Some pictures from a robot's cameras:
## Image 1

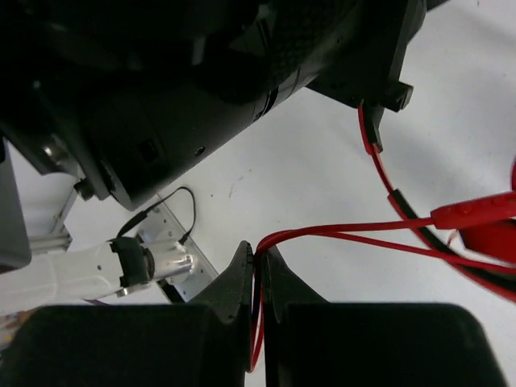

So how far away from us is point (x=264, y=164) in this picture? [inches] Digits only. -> 19.0
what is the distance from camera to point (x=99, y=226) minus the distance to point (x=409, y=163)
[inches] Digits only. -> 11.8
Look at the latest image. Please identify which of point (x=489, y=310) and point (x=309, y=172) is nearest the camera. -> point (x=489, y=310)
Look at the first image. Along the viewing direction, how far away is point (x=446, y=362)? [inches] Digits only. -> 1.2
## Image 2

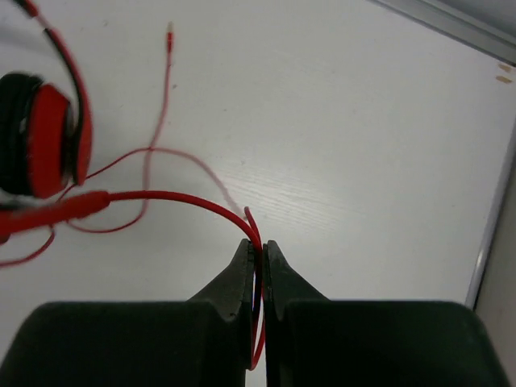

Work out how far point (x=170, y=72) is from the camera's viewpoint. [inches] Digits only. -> 15.7
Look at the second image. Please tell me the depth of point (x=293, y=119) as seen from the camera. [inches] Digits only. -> 17.2
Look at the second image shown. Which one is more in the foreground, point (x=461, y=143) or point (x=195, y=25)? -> point (x=195, y=25)
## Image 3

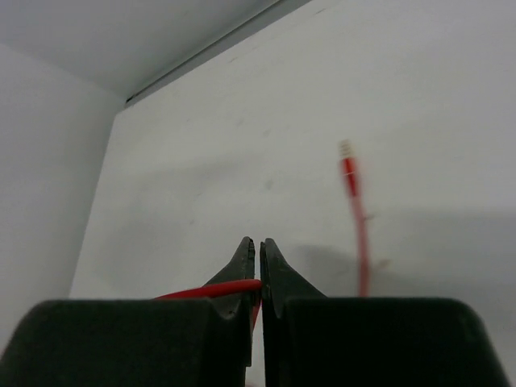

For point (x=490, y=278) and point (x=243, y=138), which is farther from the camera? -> point (x=243, y=138)
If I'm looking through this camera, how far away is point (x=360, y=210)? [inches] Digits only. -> 7.0
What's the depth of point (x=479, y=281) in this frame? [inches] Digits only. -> 5.1
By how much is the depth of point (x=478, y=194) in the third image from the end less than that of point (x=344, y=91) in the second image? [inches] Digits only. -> 4.2
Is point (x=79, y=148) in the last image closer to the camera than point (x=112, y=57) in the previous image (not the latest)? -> No.
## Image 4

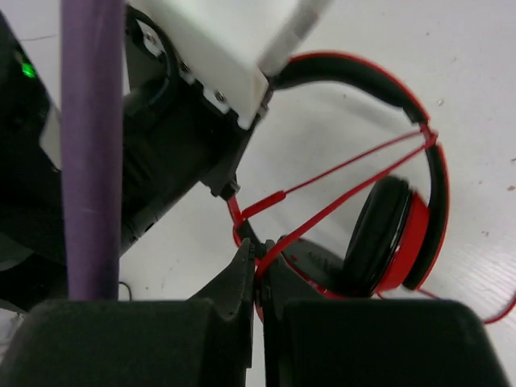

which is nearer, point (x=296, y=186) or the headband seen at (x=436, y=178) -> headband seen at (x=436, y=178)
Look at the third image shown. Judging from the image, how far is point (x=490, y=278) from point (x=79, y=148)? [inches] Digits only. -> 28.6
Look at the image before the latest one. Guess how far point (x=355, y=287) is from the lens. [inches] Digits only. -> 6.7
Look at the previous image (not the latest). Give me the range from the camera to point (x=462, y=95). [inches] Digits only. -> 6.1
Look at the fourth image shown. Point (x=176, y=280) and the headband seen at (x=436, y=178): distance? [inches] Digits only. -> 15.8
